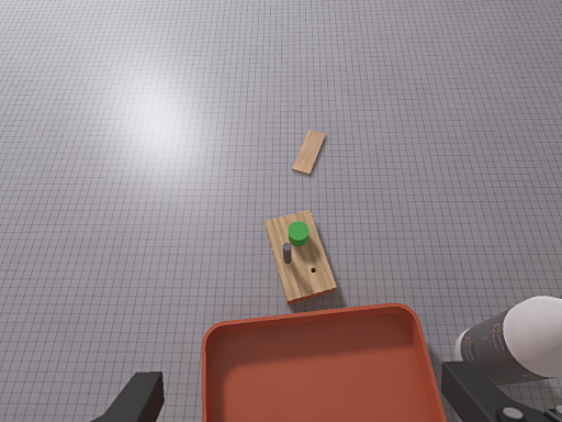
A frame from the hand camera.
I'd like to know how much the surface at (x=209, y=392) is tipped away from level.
83°

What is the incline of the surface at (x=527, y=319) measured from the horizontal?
67°

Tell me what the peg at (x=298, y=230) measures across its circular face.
22 millimeters

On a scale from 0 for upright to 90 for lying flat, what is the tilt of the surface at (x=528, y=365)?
1°

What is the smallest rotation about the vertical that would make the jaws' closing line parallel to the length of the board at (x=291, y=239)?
76°

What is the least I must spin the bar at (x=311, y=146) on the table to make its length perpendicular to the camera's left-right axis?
24°

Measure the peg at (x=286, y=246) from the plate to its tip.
37 millimeters

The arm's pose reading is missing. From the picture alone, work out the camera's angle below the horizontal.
62°

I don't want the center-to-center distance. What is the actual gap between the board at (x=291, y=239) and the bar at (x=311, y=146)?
55 millimeters

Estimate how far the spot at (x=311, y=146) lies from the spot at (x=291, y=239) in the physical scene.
144 millimeters

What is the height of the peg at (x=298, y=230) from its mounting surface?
18 millimeters

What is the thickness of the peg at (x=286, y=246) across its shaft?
9 millimeters

